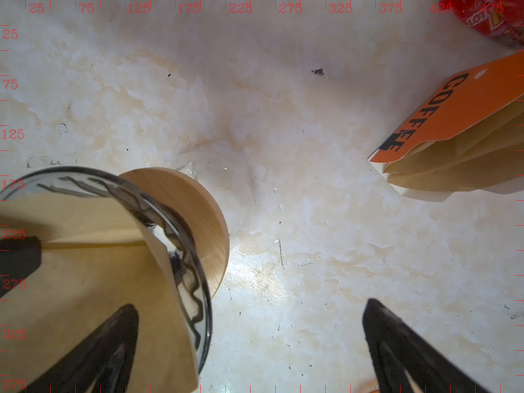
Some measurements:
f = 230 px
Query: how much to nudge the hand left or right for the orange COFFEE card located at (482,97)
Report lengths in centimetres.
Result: 17.1 to the right
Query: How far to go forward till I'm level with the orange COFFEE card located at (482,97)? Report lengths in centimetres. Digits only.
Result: 11.0
